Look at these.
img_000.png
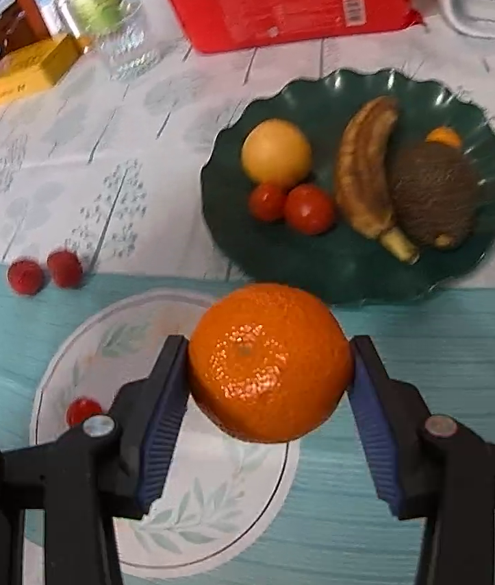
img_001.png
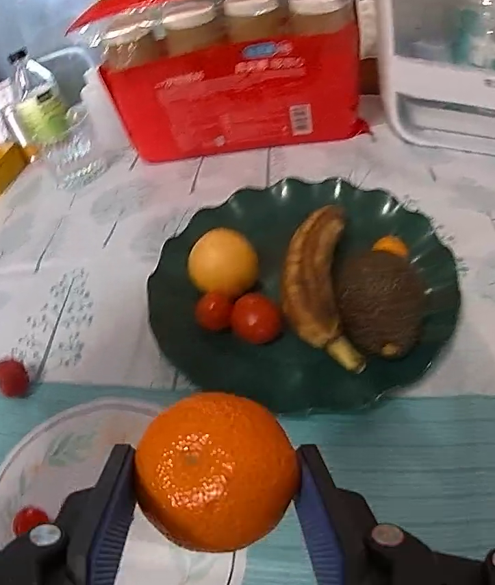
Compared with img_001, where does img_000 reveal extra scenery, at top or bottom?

bottom

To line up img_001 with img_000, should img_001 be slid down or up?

up

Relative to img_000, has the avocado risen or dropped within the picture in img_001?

dropped

